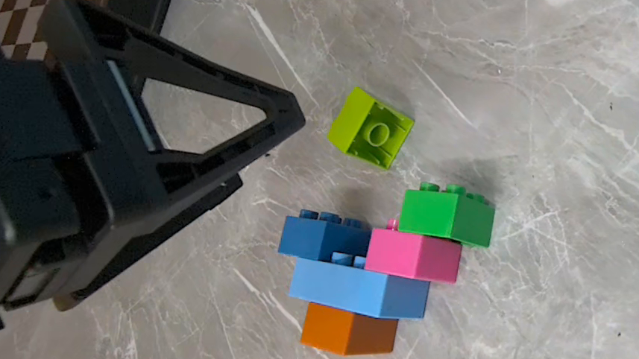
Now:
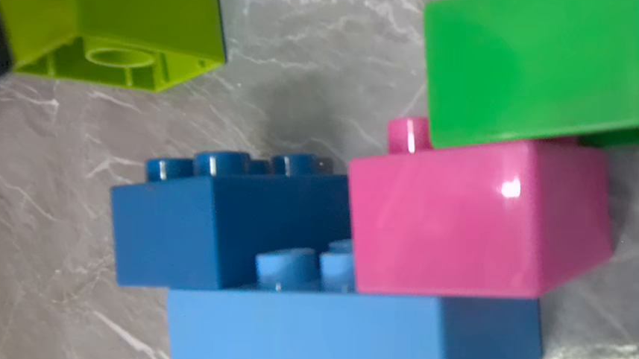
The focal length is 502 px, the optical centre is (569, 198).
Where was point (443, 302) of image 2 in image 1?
[389, 275]
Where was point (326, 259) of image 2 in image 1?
[357, 258]
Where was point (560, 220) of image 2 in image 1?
[428, 260]
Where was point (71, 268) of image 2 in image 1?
[228, 245]
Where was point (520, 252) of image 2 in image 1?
[412, 265]
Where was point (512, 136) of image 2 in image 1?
[418, 232]
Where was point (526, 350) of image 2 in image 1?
[415, 309]
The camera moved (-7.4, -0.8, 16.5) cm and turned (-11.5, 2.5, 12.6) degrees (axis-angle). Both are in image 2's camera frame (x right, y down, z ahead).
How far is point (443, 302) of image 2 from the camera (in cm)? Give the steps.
Match in image 1: (389, 275)
Lens distortion: small, but non-square pixels can throw off triangulation
Depth by eye ≈ 7.3 cm
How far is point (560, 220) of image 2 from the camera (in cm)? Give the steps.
Match in image 1: (428, 260)
Lens distortion: small
Without the rotation = (428, 260) rotated by (11.5, -2.5, -12.6) degrees = (412, 192)
Disparity in x = 412 - 560 = -148 px
Pixels from centre = 412 - 569 = -157 px
Depth = (focal length × move right - pixels from centre × move ahead) / disparity = (502 × (-7.4) - (-157) × 16.5) / (-148) = (-3714.8 - (-2590.5)) / (-148) = -1124.3 / (-148) = 7.6 cm
